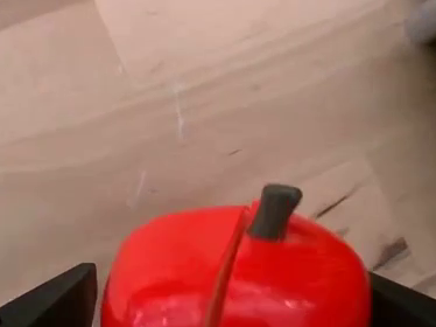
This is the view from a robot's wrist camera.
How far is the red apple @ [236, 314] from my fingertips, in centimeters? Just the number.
4.0
